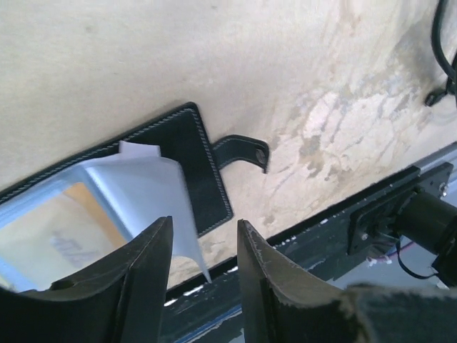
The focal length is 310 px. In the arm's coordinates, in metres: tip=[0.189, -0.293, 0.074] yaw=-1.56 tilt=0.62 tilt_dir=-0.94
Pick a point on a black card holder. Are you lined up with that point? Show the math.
Black card holder: at (174, 132)
Going straight down, the gripper lands at: (164, 178)
Error right in the image ≈ 0.011 m
Error up in the image ≈ 0.026 m
Image right, in the arm's axes = (cos(yaw), sin(yaw)) = (cos(-1.56), sin(-1.56)) = (0.011, -1.000)
Image up, in the arm's axes = (-sin(yaw), cos(yaw)) = (1.000, 0.011)
Move = error right × image right + error up × image up = 0.011 × (0.011, -1.000) + 0.026 × (1.000, 0.011) = (0.026, -0.011) m
Target = tip + move = (0.189, -0.293) + (0.026, -0.011) = (0.215, -0.304) m
Length of the move = √(0.026² + (-0.011)²) = 0.028 m
Lined up (within 0.02 m)? 0.028 ≥ 0.02, so no
